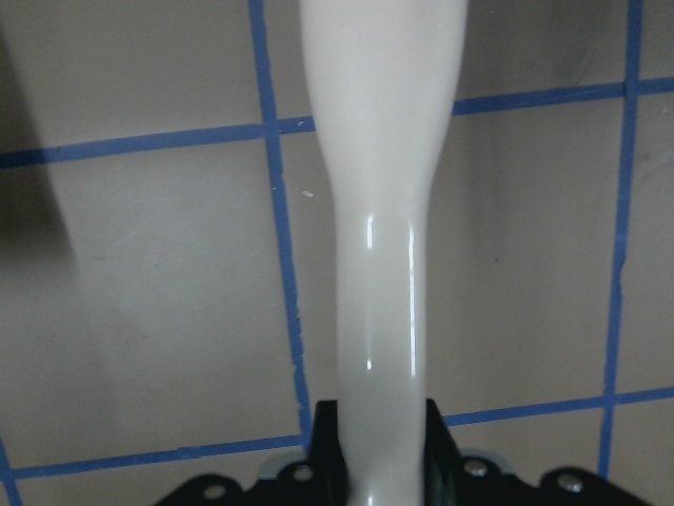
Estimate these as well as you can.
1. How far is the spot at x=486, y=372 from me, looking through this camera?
382 millimeters
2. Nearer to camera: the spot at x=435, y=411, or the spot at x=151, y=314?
The spot at x=435, y=411
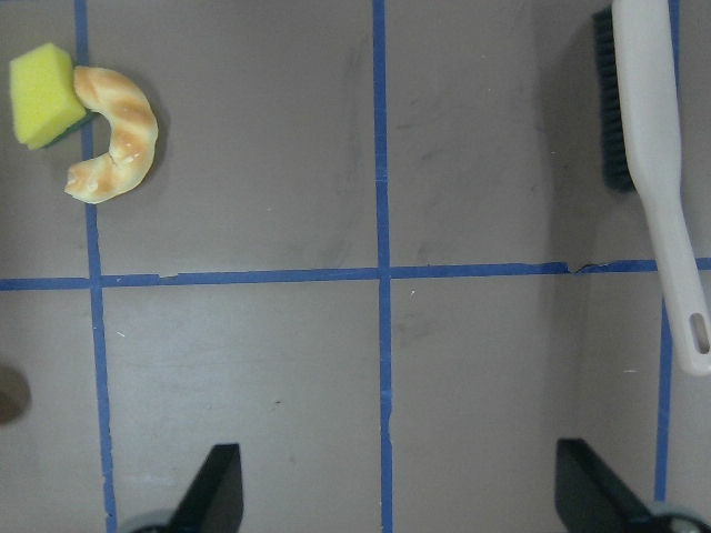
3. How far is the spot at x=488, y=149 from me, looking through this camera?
423 millimeters
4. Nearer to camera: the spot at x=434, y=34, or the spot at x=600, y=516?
The spot at x=600, y=516
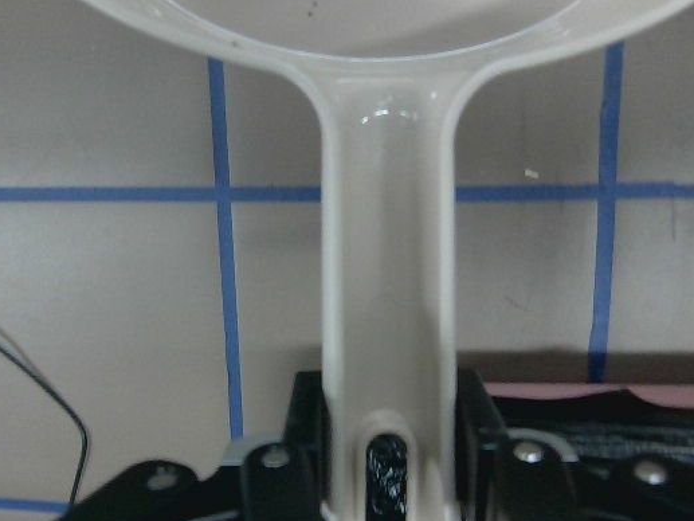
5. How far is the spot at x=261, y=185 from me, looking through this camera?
411 millimeters
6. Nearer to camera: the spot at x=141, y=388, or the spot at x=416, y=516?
The spot at x=416, y=516
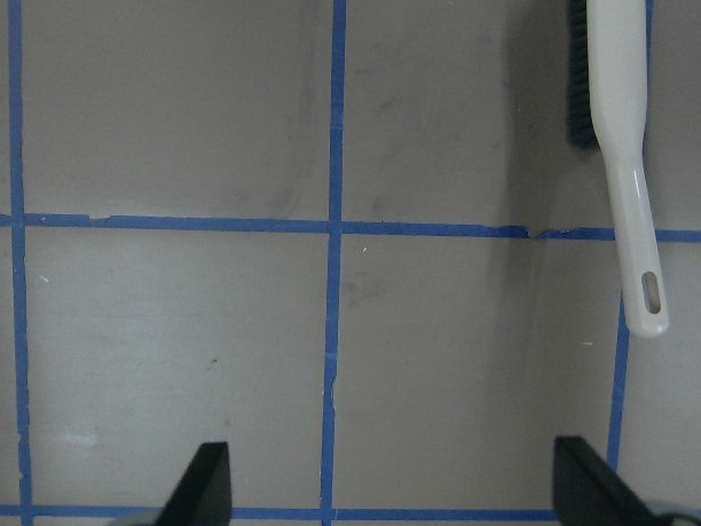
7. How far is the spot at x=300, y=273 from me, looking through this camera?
421 millimeters
